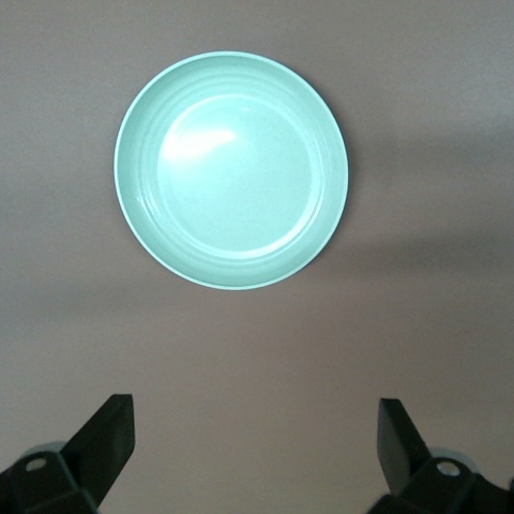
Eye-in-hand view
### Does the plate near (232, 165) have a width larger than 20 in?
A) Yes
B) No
B) No

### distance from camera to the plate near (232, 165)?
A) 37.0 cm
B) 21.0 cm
A) 37.0 cm

